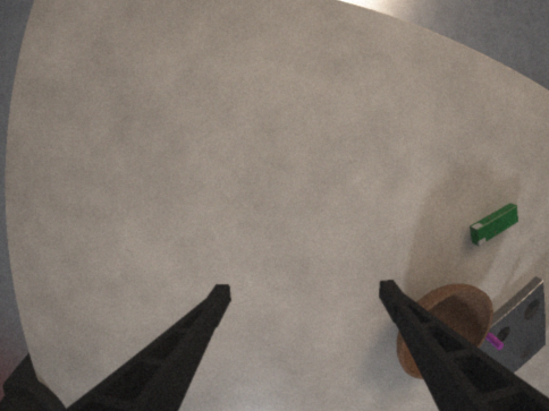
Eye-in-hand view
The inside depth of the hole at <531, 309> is 8 millimetres.
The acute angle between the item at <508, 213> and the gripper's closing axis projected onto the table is 19 deg.
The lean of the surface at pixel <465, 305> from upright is 46 deg.
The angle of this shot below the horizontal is 76 deg.
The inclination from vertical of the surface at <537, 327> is 90 deg.
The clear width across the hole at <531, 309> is 28 millimetres.
